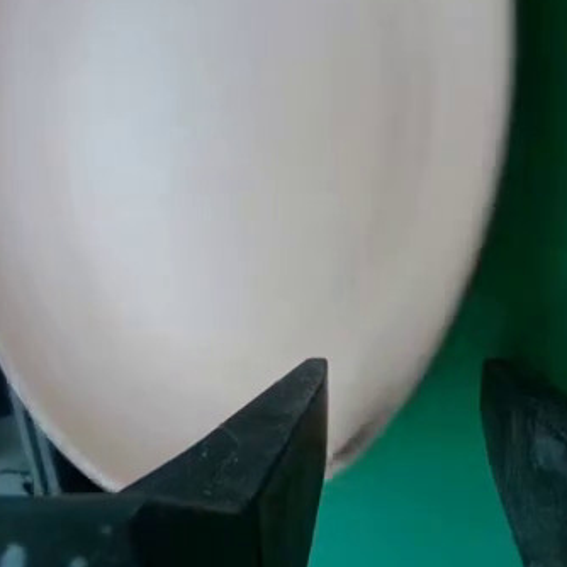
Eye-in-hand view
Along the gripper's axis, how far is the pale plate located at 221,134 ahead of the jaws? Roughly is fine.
Looks like 2 inches.
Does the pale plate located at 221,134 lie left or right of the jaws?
Easy: left.
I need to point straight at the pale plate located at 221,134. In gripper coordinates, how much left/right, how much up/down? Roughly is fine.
You'd move 2 inches to the left and 2 inches up.
